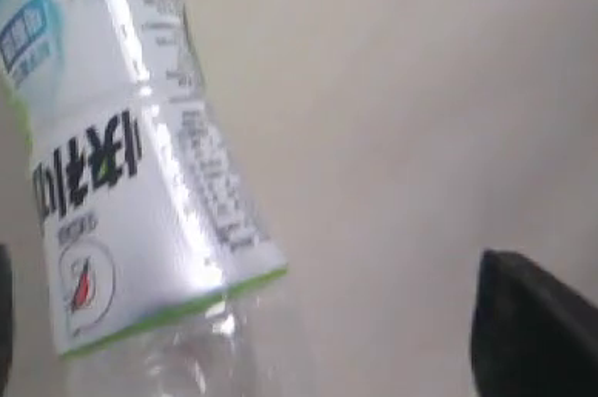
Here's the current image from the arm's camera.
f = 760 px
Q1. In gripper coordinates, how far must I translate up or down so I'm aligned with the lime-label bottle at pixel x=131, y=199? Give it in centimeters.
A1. down 2.1

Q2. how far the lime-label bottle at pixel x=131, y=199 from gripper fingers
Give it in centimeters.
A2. 8.4

